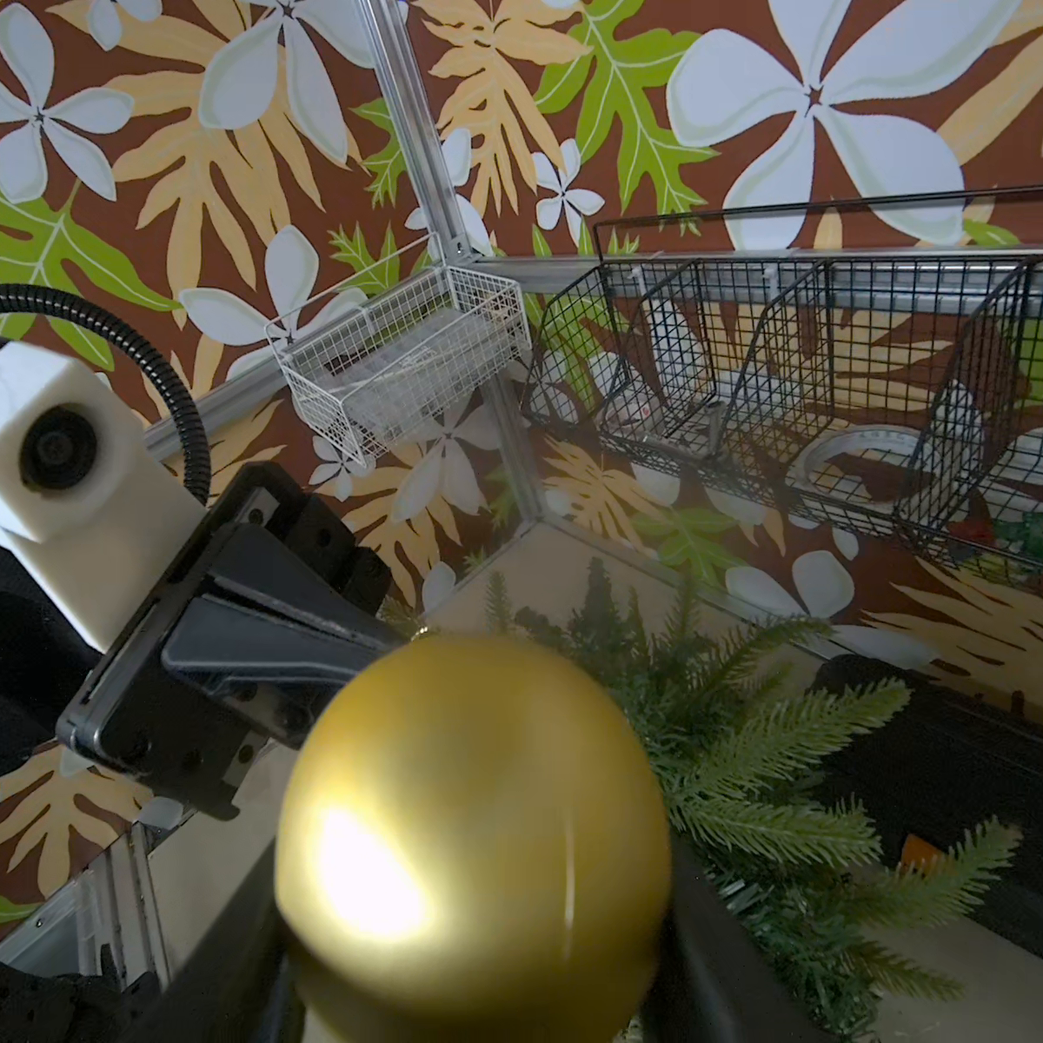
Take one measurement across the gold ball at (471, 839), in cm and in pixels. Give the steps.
Actual size ≈ 5.1 cm
Opposite edges: (277, 839), (668, 839)
Size in the image = 668 - 277 = 391 px
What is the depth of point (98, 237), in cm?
57.5
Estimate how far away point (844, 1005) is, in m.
0.25
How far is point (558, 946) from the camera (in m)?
0.07
